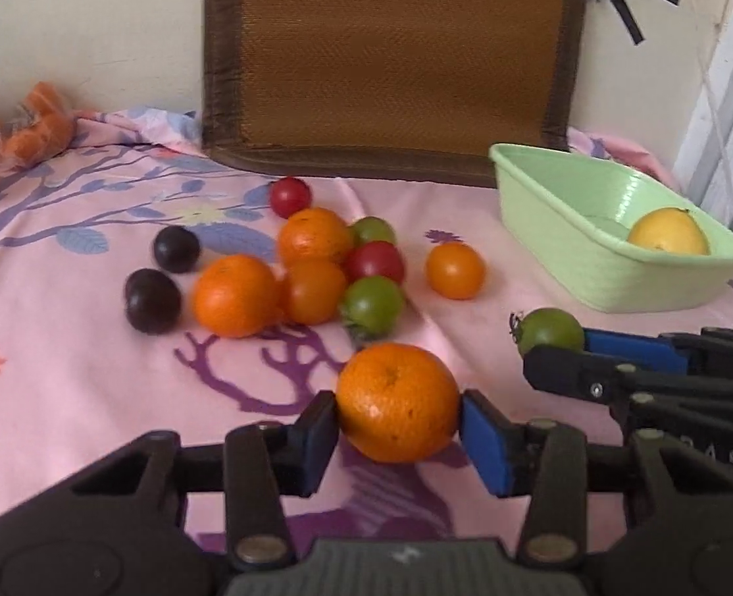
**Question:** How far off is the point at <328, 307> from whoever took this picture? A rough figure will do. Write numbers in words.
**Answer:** Twenty-two centimetres

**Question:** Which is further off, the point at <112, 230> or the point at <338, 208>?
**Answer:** The point at <338, 208>

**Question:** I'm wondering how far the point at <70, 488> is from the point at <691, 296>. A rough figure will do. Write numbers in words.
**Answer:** Thirty-five centimetres

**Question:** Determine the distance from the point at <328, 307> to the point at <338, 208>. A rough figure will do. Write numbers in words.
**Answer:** Thirteen centimetres

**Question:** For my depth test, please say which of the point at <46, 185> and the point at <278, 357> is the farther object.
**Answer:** The point at <46, 185>

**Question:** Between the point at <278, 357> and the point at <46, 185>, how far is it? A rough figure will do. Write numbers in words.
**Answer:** Twenty-five centimetres

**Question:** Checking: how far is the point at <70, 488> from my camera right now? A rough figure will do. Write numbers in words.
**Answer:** Seven centimetres

